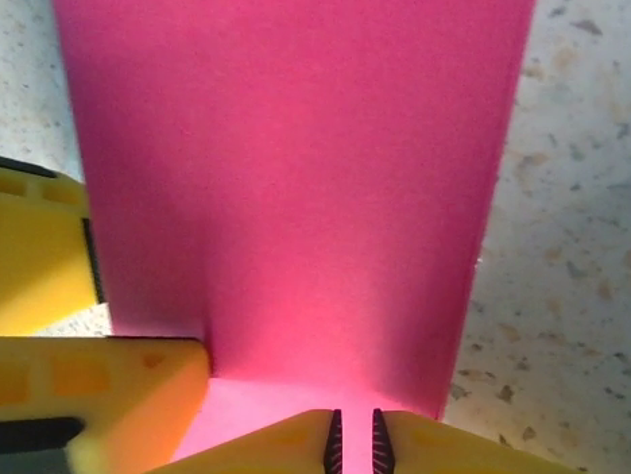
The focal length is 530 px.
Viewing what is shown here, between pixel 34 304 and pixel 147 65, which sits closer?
pixel 147 65

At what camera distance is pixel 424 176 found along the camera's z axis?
0.259 feet

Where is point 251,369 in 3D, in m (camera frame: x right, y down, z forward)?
(-0.014, 0.028, 0.115)

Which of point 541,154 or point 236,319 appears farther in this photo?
point 236,319

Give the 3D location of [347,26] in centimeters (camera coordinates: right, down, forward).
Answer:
(0.5, -3.1, 7.8)

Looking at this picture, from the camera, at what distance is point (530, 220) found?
7.0 cm

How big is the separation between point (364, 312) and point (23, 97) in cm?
17.0

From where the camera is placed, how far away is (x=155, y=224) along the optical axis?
115 mm

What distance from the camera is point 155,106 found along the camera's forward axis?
0.103 metres

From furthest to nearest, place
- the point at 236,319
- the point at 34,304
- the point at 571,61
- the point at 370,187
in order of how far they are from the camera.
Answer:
the point at 34,304, the point at 236,319, the point at 370,187, the point at 571,61

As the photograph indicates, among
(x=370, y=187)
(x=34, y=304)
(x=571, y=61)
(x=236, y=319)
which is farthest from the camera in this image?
(x=34, y=304)

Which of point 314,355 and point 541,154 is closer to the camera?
point 541,154

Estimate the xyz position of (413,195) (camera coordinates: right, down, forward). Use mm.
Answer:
(15, -6, 81)

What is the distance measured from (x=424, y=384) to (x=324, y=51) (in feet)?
0.193

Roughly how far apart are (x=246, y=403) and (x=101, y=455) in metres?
0.040

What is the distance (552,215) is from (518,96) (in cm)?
1.6

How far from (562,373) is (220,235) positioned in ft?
0.219

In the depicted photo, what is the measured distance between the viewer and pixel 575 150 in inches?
2.49

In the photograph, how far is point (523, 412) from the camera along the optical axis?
8.1 centimetres

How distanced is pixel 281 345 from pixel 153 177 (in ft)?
0.141

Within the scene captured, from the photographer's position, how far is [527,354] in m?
0.077

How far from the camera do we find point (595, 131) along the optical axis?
6.1 centimetres

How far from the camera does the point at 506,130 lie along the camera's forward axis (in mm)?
69
